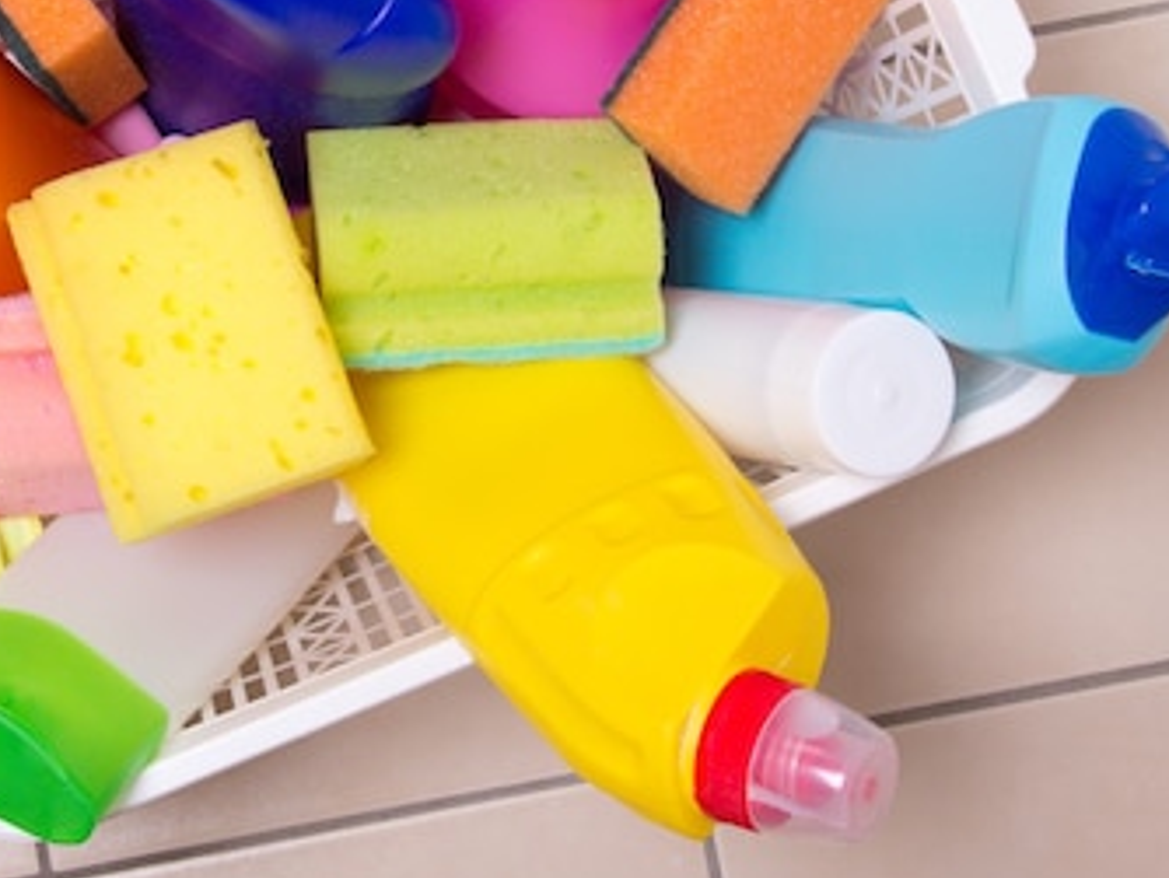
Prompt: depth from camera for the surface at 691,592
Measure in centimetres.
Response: roughly 90.8cm

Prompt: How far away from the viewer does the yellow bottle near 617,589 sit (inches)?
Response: roughly 36.1in

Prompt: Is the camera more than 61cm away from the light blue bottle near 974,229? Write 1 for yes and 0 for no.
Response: 1

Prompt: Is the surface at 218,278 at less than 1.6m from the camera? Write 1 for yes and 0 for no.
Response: 1

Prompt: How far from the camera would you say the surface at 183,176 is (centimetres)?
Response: roughly 95.6cm

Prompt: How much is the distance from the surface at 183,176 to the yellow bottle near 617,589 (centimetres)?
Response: roughly 17.3cm

